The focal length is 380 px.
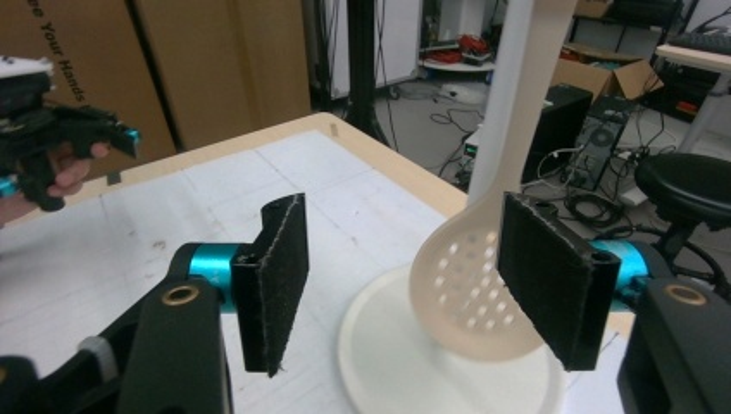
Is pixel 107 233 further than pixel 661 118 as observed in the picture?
No

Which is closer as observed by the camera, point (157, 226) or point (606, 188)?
point (157, 226)

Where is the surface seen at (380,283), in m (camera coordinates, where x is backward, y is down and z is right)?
(-0.409, 0.084, 0.017)

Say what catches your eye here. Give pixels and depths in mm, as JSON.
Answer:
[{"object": "spoon bowl", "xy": [466, 292], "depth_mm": 262}]

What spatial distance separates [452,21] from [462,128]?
1.061 meters

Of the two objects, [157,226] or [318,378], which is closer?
[318,378]

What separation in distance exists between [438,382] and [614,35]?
2934mm

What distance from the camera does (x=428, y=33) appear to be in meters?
2.697

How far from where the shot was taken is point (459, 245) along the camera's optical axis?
0.254 metres

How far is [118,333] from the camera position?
6.5 cm

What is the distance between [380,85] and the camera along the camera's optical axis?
2.498 meters

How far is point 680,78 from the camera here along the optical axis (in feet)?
7.058

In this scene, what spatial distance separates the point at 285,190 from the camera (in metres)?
0.579

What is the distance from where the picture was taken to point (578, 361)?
7.4 centimetres

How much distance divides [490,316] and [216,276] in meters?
0.231

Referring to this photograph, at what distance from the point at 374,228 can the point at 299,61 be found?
5.757 feet

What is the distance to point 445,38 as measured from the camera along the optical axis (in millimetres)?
2772

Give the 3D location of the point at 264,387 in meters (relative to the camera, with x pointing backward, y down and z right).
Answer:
(-0.331, 0.161, -0.089)
